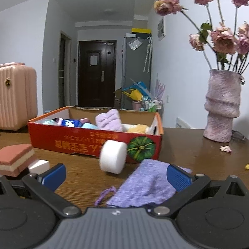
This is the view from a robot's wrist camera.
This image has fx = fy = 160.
1. Along the viewing direction, how far away is the purple pouch at 146,186 in centimetres?
20.9 cm.
2. Determine whether the white foam roll at 113,156 is wider than 10 cm. Answer yes or no.
No.
3. closer one? the red box at 94,143 / the vase at 222,107
The red box.
